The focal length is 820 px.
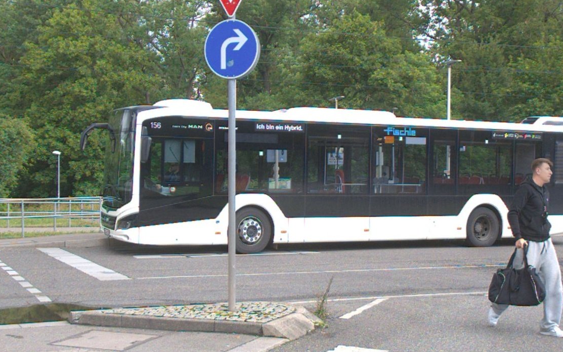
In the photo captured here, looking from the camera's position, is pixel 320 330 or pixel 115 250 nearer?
pixel 320 330

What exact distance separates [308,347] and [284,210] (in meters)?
9.77

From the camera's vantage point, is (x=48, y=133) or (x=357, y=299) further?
(x=48, y=133)

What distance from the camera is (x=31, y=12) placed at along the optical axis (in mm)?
68909

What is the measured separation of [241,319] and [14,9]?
7108 cm

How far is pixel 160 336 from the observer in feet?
26.1

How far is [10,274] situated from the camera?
41.9 ft

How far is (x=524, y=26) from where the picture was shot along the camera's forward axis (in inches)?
2743

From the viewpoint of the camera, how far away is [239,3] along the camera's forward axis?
28.4 ft

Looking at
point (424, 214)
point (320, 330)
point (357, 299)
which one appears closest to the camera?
point (320, 330)

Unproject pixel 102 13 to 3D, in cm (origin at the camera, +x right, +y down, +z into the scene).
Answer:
(-1326, -1151, 6078)

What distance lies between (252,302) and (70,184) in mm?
52971

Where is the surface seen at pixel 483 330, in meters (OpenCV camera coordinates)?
(2.12, 1.54, 8.55)

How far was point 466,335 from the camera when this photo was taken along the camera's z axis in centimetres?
819

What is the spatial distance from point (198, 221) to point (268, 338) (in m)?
8.58

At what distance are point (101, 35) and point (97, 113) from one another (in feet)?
35.2

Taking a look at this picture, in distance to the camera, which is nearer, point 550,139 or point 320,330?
point 320,330

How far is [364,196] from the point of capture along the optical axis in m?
18.1

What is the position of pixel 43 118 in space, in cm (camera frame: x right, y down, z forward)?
(-1739, -402, 5966)

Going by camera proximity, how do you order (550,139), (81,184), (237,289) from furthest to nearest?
(81,184) > (550,139) > (237,289)

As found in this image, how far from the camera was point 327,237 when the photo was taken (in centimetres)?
1778

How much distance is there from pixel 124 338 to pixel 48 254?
895cm

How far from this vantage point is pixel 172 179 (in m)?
16.8
